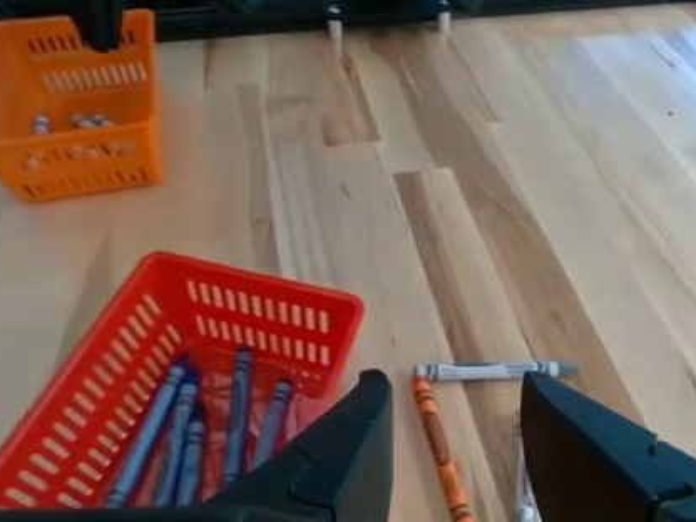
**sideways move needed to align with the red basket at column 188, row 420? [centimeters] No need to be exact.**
For the red basket at column 188, row 420: 12 centimeters to the left.

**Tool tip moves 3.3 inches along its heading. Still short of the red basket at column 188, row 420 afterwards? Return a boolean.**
true

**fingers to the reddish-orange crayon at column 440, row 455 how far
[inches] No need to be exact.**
6 inches.

